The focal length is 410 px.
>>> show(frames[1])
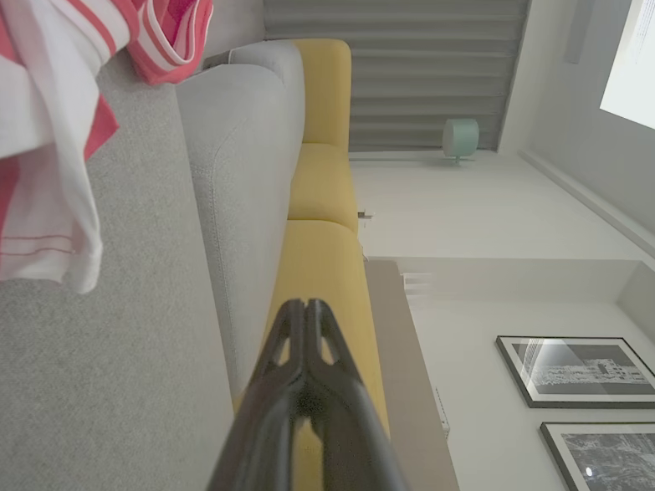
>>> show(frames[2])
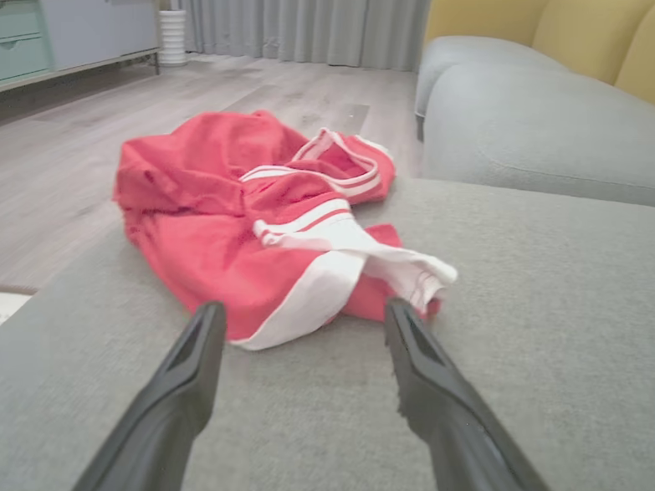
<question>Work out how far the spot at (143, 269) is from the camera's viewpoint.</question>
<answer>roughly 11.9 in</answer>
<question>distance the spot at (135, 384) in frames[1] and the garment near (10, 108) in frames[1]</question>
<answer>roughly 7.9 in</answer>
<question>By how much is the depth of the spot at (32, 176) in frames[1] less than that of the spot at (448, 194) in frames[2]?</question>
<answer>12.3 in</answer>
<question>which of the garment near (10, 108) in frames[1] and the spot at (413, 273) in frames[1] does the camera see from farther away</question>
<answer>the spot at (413, 273) in frames[1]</answer>
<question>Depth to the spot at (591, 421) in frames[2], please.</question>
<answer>roughly 8.1 in</answer>
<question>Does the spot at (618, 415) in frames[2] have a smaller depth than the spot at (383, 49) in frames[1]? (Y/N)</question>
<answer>Y</answer>
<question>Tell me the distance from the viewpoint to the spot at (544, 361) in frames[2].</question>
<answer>roughly 9.3 in</answer>
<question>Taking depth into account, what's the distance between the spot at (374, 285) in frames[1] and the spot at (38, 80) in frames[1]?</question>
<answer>roughly 73.8 in</answer>
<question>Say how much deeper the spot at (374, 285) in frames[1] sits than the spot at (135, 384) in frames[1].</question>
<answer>roughly 66.7 in</answer>
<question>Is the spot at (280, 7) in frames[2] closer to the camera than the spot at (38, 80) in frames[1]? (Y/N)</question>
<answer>N</answer>
